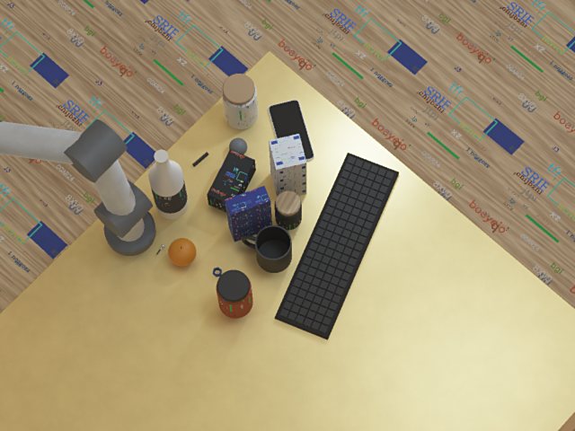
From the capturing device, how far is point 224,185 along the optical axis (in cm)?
383.5

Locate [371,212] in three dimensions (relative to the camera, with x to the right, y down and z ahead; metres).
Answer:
(0.193, -0.007, 3.865)

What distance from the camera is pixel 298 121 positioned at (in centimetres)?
395.2

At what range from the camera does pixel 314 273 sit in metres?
3.819

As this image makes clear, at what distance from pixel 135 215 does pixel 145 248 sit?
169 mm

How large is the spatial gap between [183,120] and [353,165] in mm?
957

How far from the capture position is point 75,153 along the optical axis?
3419 mm

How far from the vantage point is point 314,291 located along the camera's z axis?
3.804 meters

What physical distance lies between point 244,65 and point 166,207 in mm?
1077

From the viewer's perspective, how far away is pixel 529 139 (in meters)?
4.707

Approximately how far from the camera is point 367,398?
3.737m

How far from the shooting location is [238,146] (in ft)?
12.785

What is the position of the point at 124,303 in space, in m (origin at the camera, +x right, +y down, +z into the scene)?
(-0.369, 0.200, 3.817)

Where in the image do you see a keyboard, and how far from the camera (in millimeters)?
(337, 246), 3838 millimeters

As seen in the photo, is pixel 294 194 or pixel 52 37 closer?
pixel 294 194

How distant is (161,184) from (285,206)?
287 millimetres

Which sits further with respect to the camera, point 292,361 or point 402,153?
point 402,153
